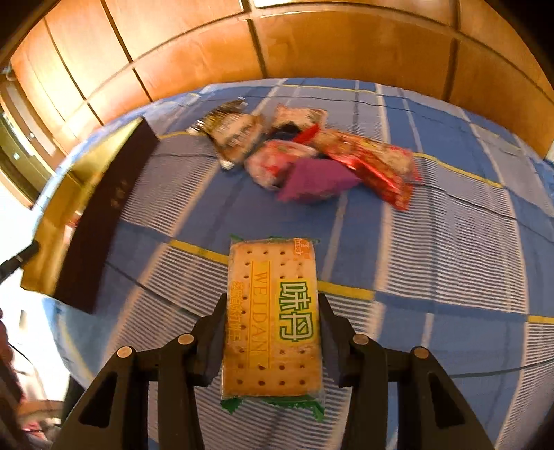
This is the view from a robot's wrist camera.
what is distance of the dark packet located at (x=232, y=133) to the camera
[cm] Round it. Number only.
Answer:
19
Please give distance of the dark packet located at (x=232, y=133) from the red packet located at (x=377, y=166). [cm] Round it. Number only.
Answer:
14
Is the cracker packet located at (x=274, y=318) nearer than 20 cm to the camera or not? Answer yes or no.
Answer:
Yes.
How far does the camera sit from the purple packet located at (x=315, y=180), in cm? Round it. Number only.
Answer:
14
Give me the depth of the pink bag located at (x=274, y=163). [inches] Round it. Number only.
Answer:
7
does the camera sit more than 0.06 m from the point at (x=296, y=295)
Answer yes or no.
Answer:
Yes.
